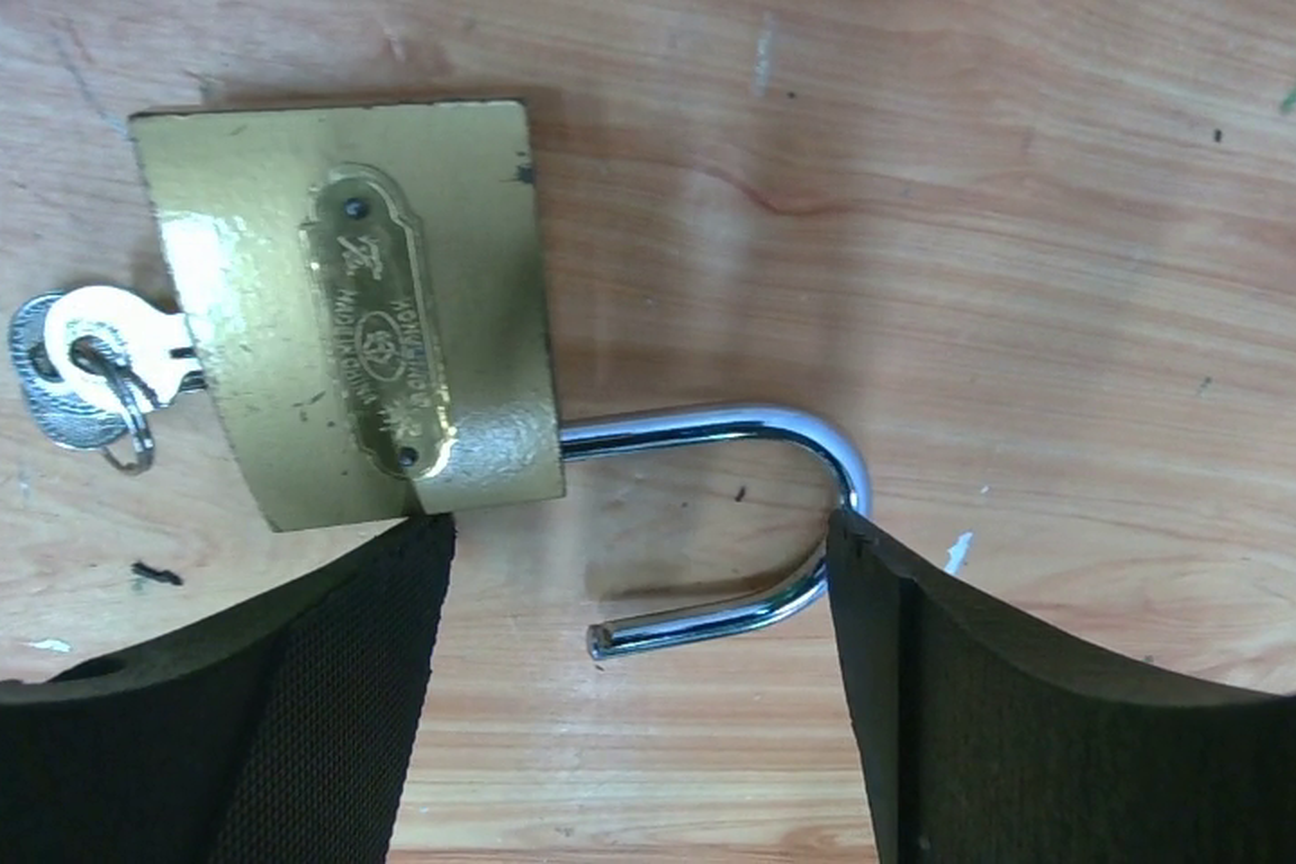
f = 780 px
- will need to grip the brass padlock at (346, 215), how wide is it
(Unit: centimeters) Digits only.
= 5.0
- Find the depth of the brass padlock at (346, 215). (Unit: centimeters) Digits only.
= 10.4
